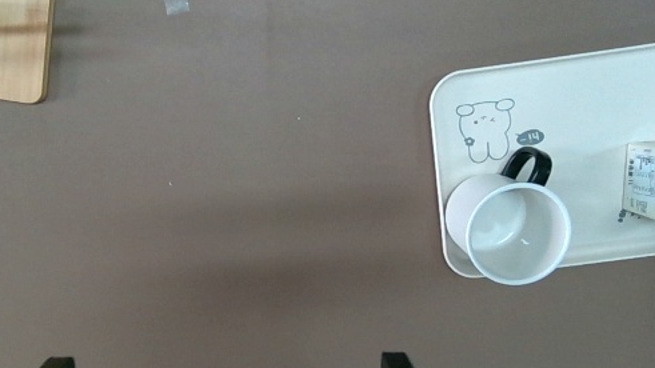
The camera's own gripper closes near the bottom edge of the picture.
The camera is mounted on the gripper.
(1) gripper to the black loop handle move?? left right up down fwd back
Solution: 27.0 centimeters to the right, 4.0 centimeters up and 31.9 centimeters forward
